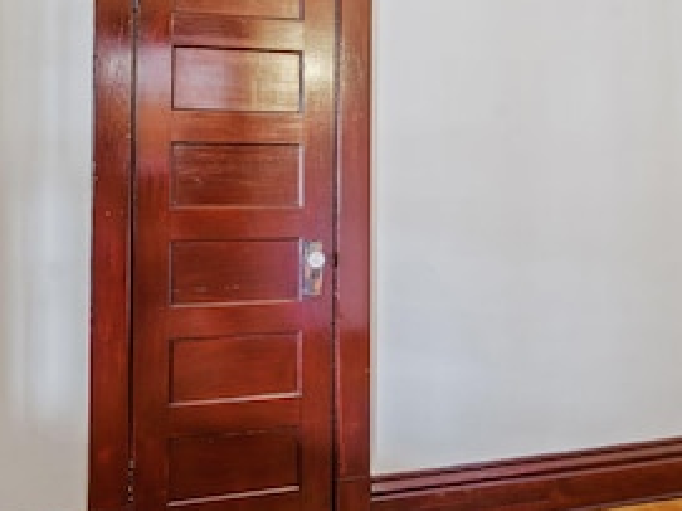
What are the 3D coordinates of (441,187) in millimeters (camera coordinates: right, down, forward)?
(379, -254, 3083)

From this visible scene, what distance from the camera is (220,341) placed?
300 cm

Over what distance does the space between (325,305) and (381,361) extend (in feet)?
0.96

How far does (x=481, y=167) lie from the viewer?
3099 mm

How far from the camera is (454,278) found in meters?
3.12

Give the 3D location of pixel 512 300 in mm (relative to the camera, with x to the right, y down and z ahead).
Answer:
(661, 173, 3175)

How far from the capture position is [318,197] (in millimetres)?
3007

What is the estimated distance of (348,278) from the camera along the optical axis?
3.04m

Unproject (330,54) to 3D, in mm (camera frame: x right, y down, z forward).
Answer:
(-30, -716, 2957)

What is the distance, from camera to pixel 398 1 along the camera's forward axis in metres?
2.98

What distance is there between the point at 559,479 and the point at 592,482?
14 centimetres

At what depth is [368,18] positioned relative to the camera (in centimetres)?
295

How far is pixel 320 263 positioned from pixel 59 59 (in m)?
1.08

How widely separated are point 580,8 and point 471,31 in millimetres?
470

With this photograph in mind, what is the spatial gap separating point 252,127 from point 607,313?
5.11ft

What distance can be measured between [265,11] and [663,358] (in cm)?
207

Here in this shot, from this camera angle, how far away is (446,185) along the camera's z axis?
10.1ft

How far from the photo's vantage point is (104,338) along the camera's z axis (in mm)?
2907
